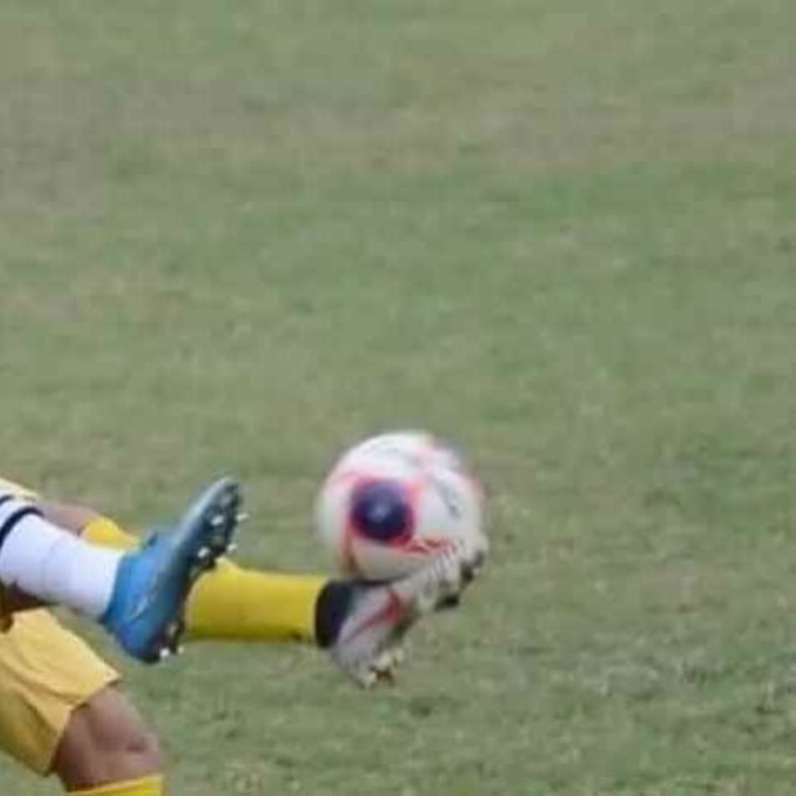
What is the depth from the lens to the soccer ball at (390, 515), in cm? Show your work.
Edges: (313, 511), (485, 511)
True size across the line of sight ≈ 32.7 cm
Apparent size = 485 − 313 = 172 px
Focal length ≈ 7240 px
Depth = focal length × true size / apparent size = 7240 × 32.7 / 172 = 1376.4 cm
